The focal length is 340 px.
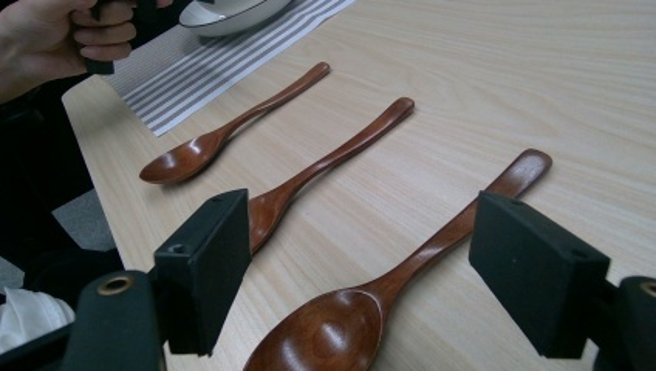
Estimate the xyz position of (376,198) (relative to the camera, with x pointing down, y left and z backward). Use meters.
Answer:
(0.008, -0.029, -0.198)

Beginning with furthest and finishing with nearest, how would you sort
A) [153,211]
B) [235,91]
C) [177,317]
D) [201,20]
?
[201,20]
[235,91]
[153,211]
[177,317]

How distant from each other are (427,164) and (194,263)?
6.47 inches

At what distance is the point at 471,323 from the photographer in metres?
0.140

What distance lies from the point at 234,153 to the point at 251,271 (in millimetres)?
113

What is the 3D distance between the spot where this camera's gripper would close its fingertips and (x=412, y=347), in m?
0.073

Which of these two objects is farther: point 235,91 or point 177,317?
point 235,91

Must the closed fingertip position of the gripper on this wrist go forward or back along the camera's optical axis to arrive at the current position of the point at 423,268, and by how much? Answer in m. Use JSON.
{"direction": "forward", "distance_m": 0.042}

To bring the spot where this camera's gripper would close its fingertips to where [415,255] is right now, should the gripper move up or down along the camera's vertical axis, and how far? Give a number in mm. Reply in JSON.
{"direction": "down", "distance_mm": 27}

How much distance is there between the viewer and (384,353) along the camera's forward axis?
5.60 inches

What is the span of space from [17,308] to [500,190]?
34.3cm

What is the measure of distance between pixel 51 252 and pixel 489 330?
1.400 feet

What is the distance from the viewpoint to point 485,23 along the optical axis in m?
0.284

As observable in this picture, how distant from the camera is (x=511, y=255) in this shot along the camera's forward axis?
3.24 inches

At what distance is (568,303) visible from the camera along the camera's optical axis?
0.066 metres

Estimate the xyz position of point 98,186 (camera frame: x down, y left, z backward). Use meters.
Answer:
(0.001, 0.210, -0.306)

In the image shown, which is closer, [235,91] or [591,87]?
[591,87]

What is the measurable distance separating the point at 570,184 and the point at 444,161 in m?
0.063

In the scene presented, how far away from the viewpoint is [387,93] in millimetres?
261

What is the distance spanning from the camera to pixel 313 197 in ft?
0.701

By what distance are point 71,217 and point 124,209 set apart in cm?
151.7

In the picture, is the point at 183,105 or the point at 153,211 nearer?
the point at 153,211

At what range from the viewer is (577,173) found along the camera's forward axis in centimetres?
16.9

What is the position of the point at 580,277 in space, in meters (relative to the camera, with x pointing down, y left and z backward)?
(0.018, -0.049, -0.064)

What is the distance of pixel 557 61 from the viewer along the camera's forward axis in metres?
0.227

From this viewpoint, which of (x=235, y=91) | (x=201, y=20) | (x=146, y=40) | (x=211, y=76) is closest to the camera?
(x=235, y=91)

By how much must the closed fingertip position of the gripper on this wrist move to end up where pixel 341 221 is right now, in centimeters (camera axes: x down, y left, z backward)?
(1.5, 0.1, -8.2)
